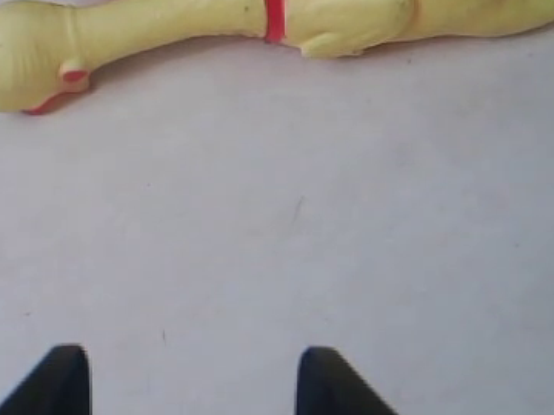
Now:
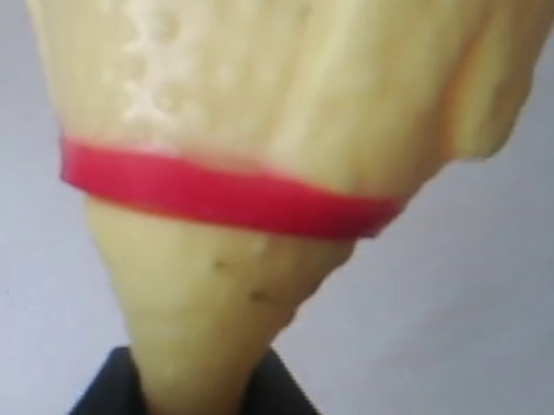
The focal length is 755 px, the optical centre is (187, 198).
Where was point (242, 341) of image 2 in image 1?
moved
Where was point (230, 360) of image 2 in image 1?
moved
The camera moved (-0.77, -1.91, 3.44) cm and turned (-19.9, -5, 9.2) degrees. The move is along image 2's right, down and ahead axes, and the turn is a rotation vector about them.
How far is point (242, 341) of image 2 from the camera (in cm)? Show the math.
Same point in image 1: it moved, so can't triangulate
Estimated depth ~ 9.7 cm
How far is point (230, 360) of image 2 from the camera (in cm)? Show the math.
Same point in image 1: it moved, so can't triangulate
Estimated depth ~ 9.8 cm
